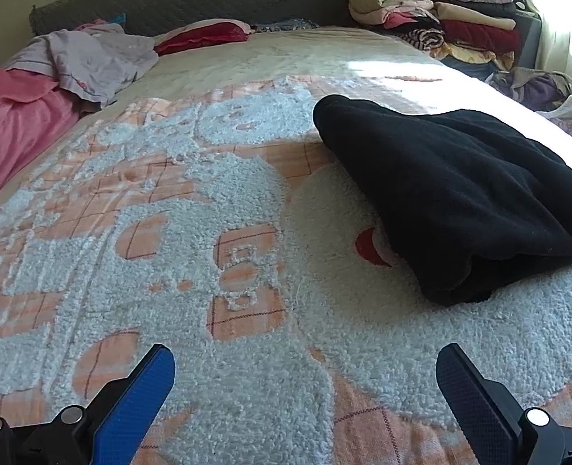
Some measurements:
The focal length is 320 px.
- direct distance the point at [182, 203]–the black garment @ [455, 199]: 0.224 m.
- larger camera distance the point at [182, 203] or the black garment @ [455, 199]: The point at [182, 203].
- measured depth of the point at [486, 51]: 1.278 m.
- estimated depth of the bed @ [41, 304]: 0.205 m.
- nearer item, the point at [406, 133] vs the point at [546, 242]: The point at [546, 242].
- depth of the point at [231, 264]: 0.222 m.
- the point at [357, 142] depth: 0.251 m.
